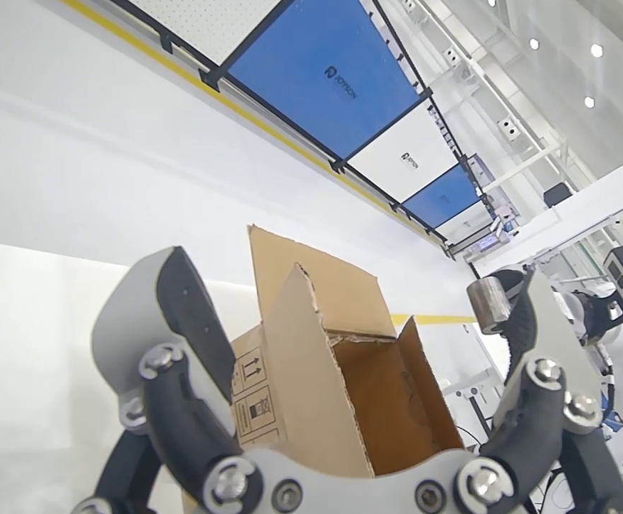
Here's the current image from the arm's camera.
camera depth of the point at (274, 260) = 40.8 cm
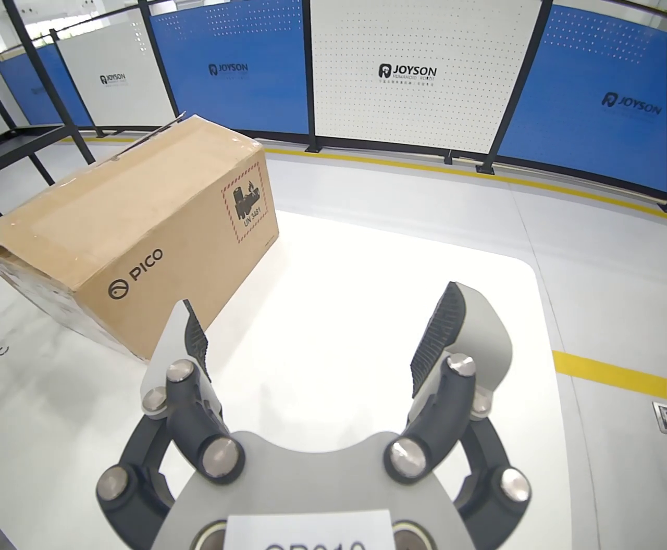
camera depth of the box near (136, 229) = 22.4 cm
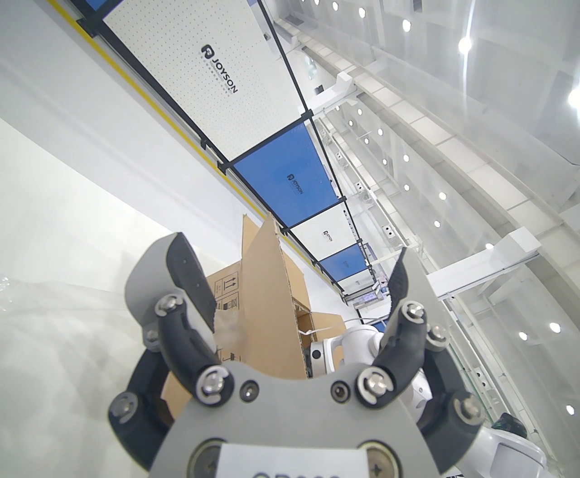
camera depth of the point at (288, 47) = 853.8 cm
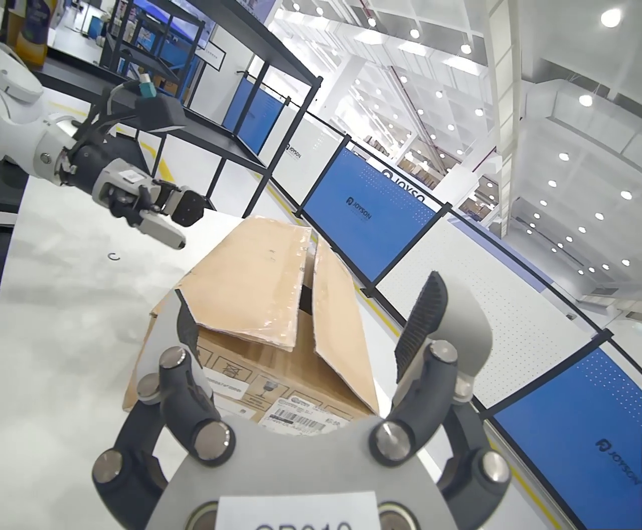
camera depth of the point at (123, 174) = 27.4 cm
